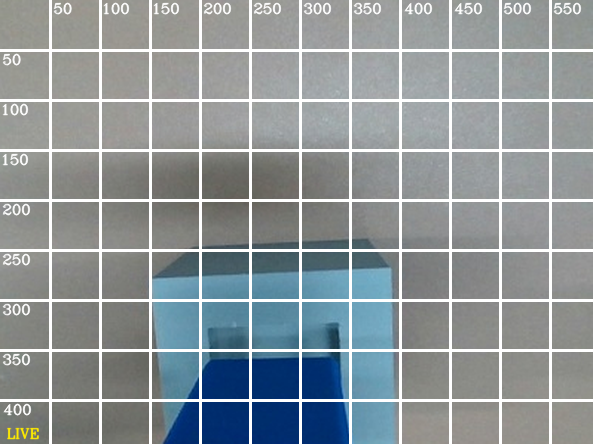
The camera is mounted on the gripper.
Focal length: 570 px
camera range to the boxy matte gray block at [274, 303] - 21.3 centimetres
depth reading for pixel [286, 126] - 28.4 centimetres
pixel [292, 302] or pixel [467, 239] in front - pixel [292, 302]
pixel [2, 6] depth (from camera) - 28.2 centimetres
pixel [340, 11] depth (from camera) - 28.0 centimetres
